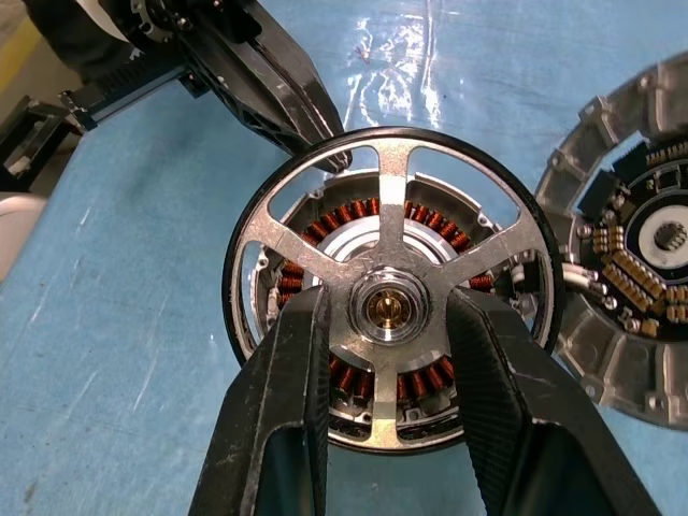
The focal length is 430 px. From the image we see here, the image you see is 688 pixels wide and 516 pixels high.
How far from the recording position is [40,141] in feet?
3.47

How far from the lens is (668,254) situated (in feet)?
0.36

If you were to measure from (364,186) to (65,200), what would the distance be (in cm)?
15.4

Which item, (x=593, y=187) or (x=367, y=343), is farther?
(x=593, y=187)

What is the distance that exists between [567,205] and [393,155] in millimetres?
73

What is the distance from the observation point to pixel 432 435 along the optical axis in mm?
108

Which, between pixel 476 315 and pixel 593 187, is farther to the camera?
pixel 593 187

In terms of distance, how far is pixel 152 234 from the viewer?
0.20m

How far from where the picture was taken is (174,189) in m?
0.20

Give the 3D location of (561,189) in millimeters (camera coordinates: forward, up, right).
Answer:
(135, 24, 71)

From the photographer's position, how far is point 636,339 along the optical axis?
111 millimetres

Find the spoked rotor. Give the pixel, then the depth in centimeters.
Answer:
(393, 210), 9.4 centimeters

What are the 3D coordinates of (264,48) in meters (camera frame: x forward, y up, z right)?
(0.143, 0.073, -0.025)

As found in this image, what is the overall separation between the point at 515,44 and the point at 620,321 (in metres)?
0.18

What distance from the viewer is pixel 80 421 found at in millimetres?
164

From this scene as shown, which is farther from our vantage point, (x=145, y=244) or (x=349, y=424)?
(x=145, y=244)

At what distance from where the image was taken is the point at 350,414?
0.11m

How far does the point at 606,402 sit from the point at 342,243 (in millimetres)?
88
